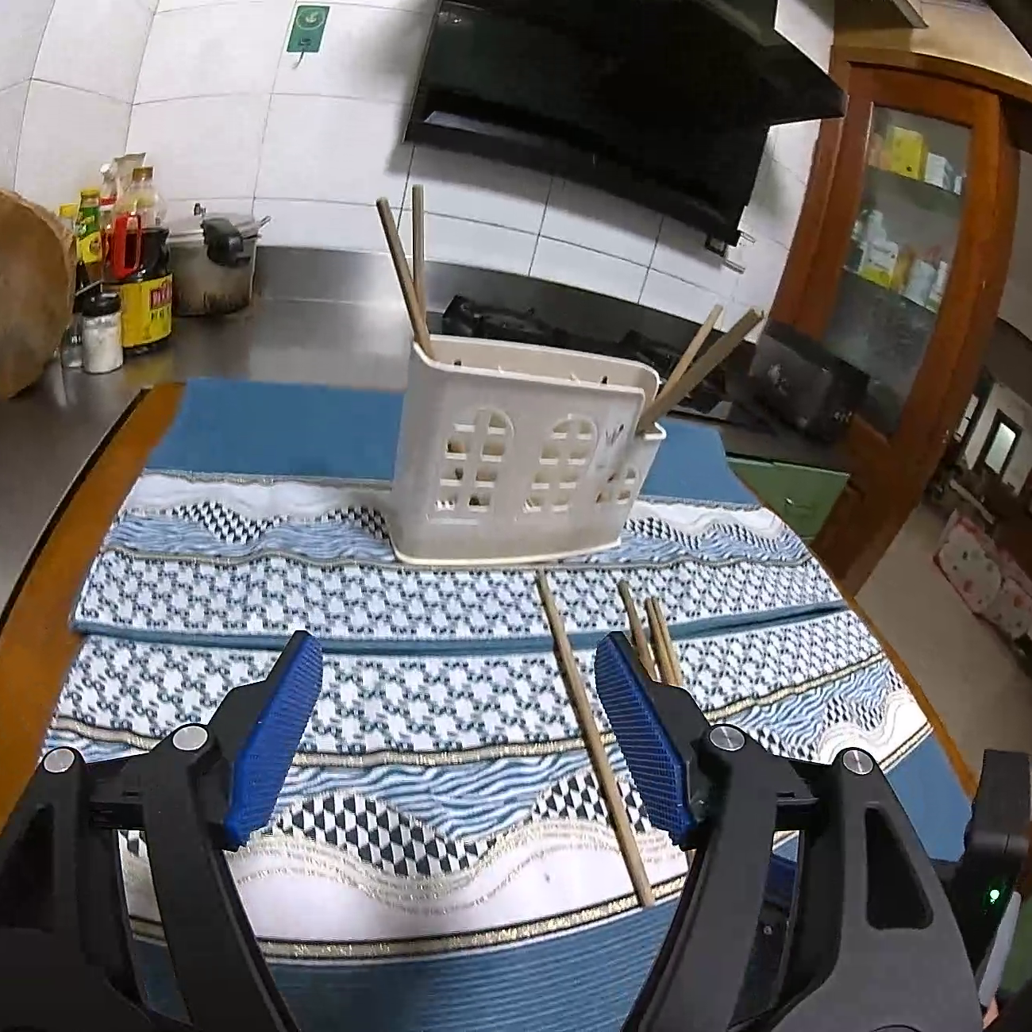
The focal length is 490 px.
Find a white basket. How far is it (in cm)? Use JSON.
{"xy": [521, 460], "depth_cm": 30.7}
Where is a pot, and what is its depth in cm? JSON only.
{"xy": [213, 248], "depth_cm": 65.6}
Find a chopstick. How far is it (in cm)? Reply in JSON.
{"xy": [574, 682], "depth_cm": 27.5}
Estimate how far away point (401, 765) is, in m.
0.219
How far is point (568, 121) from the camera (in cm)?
78.6
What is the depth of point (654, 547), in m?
0.408
